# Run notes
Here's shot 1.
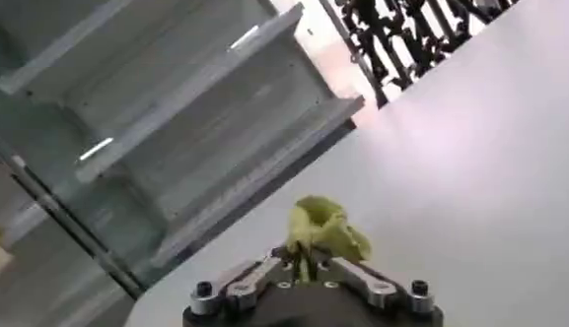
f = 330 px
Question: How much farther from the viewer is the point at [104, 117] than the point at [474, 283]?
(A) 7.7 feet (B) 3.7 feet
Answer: (B)

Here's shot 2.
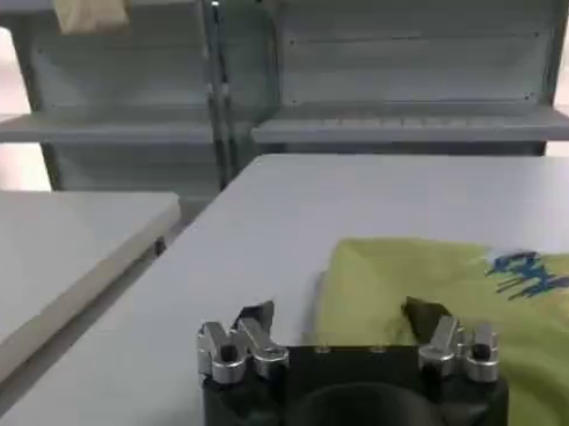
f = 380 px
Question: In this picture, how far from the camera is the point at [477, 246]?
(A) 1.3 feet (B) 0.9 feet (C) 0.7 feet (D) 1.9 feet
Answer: (B)

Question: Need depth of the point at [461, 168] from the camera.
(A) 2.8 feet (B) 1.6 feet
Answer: (B)

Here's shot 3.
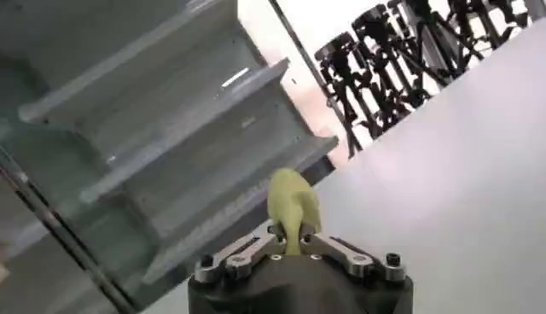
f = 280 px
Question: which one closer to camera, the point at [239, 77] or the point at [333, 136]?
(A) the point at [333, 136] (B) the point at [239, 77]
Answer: (A)

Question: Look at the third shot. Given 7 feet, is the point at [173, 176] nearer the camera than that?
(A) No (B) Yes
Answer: (B)

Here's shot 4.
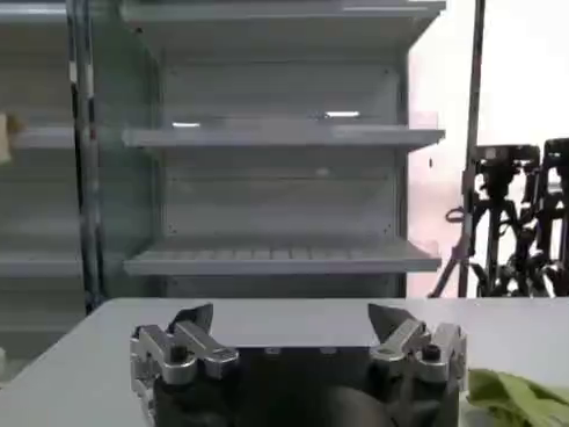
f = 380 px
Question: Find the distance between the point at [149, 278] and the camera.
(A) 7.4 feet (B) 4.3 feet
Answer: (B)

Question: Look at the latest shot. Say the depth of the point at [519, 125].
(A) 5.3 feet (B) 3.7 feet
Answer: (A)

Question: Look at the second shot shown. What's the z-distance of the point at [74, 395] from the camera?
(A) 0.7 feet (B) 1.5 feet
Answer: (A)

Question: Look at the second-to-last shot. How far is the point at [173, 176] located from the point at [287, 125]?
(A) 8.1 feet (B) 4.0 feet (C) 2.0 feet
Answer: (C)

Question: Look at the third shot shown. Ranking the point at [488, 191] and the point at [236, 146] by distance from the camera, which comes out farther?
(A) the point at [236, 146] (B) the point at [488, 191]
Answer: (A)

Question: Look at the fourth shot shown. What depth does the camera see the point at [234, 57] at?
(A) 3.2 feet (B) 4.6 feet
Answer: (B)

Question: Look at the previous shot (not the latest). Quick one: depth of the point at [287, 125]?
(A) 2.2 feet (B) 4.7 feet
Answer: (B)

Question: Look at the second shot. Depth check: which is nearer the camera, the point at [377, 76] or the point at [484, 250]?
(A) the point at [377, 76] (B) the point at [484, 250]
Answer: (B)

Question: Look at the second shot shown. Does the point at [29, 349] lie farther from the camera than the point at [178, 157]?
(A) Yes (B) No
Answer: (B)

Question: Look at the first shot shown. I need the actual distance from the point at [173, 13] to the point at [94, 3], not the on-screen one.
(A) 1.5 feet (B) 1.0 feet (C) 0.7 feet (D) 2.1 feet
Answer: (B)

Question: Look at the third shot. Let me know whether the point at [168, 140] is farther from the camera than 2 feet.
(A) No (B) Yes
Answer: (B)

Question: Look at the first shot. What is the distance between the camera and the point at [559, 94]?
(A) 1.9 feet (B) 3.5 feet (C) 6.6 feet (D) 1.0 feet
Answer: (D)

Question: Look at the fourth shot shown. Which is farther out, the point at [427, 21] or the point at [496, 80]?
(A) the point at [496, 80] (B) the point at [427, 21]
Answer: (A)

